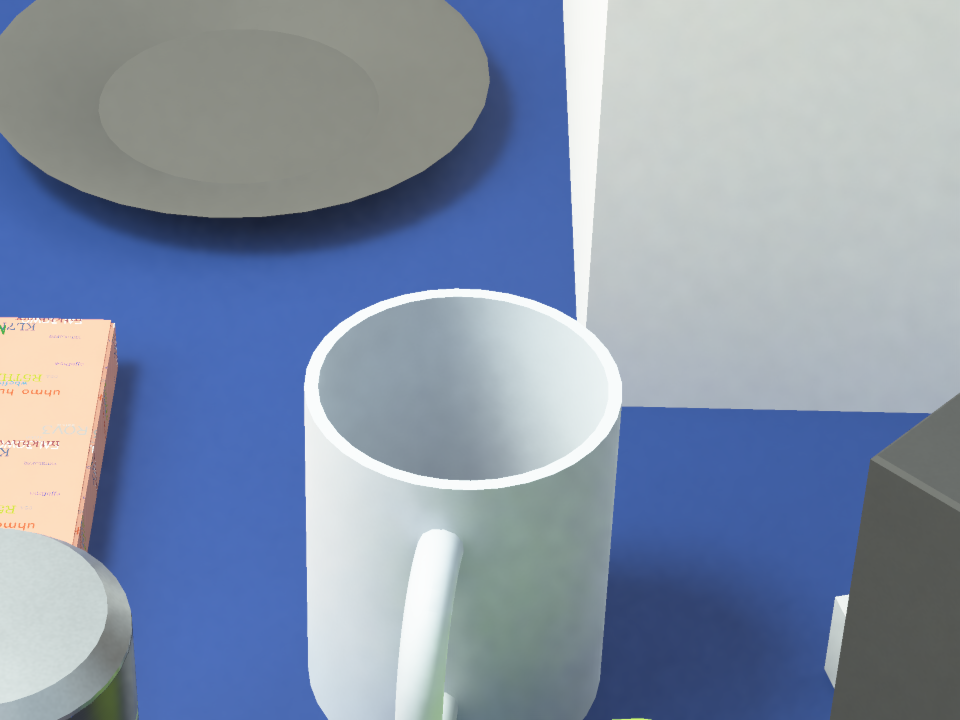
Operator: If you stretched a string from the spot at 789,298 straight to the plate near 238,98, how long would it be? Roughly is fine.
Robot: 21 cm
Operator: Depth to the spot at 789,298, please. Roughly is fine.
Robot: 72 cm
Operator: For the log: distance between the spot at 153,188 and the spot at 789,166? Roughly is fine.
Robot: 20 cm
